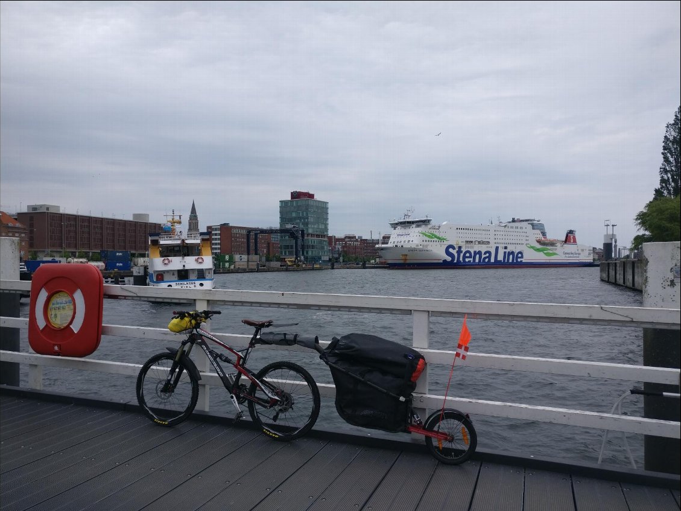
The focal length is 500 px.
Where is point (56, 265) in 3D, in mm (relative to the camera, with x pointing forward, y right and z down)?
(4487, -2536, 93)

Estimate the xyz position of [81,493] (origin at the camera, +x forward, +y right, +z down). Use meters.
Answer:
(2.92, -1.50, 1.39)

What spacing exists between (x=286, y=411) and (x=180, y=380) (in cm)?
101

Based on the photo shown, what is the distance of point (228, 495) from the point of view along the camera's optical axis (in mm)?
2869

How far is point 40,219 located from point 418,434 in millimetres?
25067

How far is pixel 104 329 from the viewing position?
4635 mm

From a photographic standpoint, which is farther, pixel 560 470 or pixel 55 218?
pixel 55 218

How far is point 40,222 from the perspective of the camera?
23806 mm

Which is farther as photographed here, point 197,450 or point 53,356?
point 53,356

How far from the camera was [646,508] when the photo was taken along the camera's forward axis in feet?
8.50

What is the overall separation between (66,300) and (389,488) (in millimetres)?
3244

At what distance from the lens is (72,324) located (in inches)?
174

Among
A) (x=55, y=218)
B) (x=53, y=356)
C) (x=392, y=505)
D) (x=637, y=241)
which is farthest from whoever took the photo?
(x=637, y=241)

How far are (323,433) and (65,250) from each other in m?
72.8

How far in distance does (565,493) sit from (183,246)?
31.8m

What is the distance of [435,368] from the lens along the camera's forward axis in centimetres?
1311

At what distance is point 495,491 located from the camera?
284 centimetres

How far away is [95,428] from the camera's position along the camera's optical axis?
4007 millimetres

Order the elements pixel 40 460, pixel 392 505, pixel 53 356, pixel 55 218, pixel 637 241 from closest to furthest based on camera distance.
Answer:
pixel 392 505 < pixel 40 460 < pixel 53 356 < pixel 55 218 < pixel 637 241

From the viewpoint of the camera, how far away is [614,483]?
291cm

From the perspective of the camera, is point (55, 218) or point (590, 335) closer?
point (590, 335)

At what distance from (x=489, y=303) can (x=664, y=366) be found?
1.11m

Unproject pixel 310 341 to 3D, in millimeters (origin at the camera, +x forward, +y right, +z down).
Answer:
(3605, -216, 619)
